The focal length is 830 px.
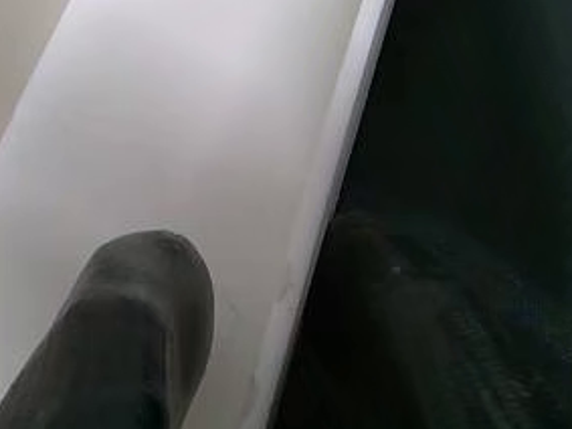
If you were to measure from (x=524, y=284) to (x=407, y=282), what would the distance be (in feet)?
0.161

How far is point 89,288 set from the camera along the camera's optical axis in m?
0.076

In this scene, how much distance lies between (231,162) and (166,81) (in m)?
0.023

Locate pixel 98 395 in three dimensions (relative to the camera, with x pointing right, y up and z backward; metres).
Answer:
(-0.015, -0.014, -0.063)

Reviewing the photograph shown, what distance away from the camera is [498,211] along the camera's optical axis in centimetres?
12.8

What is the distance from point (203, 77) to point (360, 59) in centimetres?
5.8

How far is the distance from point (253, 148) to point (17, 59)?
4.7 centimetres

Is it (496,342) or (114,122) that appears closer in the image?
(496,342)

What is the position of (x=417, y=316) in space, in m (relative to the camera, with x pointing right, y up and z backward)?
(0.011, -0.009, -0.072)

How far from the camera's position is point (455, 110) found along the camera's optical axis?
14.4cm

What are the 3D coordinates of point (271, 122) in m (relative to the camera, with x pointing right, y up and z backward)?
(-0.003, 0.015, -0.138)

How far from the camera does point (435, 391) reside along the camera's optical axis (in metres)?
0.067

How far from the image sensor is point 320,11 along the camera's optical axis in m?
0.148

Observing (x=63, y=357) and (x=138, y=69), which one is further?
(x=138, y=69)

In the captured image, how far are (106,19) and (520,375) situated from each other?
0.115m

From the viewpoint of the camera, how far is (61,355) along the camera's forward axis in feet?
0.221

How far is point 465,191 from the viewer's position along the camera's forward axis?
132 millimetres

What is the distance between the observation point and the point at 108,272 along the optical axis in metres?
0.078

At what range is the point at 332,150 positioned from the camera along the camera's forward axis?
0.087 m
